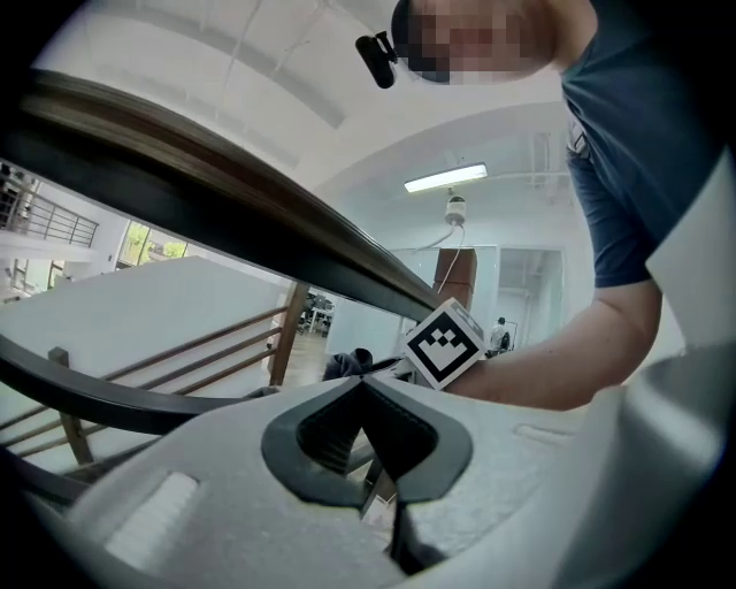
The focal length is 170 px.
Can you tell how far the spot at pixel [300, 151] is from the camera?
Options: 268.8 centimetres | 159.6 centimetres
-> 268.8 centimetres
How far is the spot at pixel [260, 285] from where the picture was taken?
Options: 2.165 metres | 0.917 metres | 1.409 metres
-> 1.409 metres
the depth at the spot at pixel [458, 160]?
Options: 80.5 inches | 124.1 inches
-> 80.5 inches
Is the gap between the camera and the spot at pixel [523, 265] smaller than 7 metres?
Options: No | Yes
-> Yes
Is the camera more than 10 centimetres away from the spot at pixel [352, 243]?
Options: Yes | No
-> Yes
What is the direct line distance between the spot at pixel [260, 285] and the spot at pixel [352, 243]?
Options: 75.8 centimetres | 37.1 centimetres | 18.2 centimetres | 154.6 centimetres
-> 154.6 centimetres
